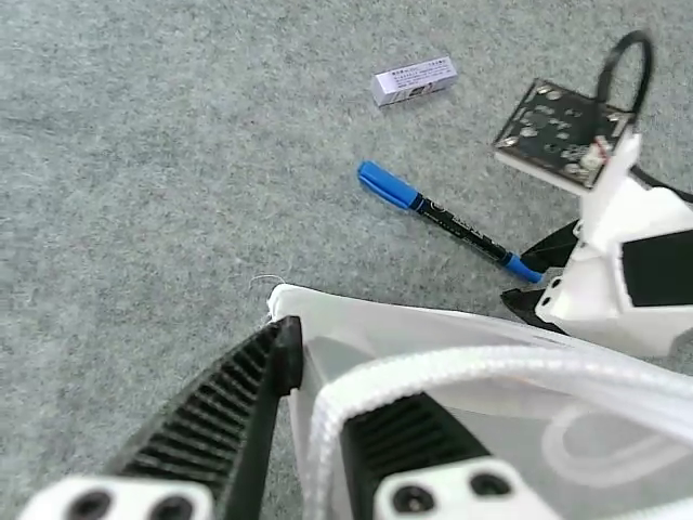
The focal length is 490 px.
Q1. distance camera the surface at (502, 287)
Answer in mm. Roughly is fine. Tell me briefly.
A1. 304 millimetres or so.

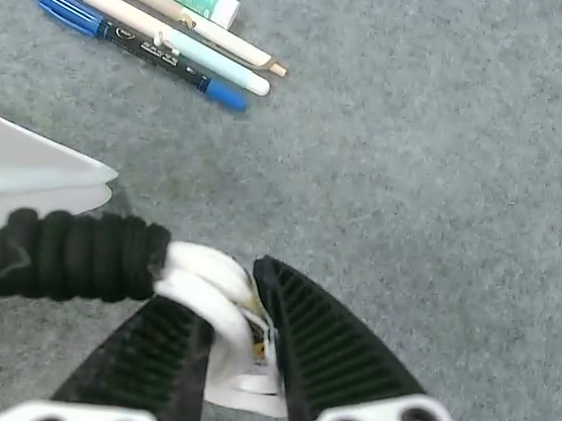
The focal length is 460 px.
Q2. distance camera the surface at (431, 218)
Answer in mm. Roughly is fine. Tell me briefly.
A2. 326 millimetres or so.

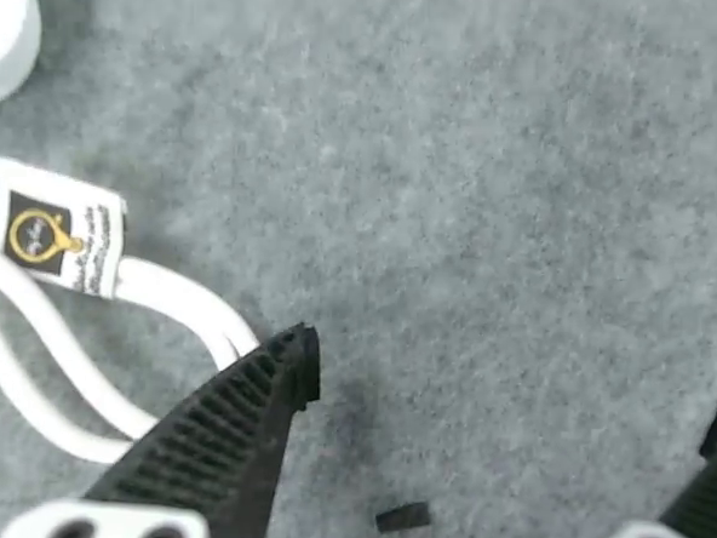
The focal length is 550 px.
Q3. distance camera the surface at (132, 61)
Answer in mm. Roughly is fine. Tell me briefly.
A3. 137 millimetres or so.

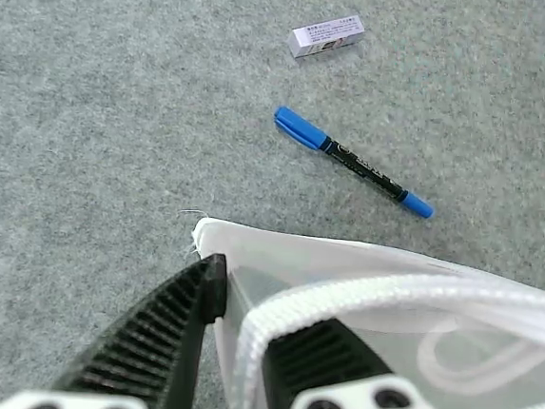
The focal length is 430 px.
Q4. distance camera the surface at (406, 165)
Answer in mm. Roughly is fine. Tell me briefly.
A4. 310 millimetres or so.

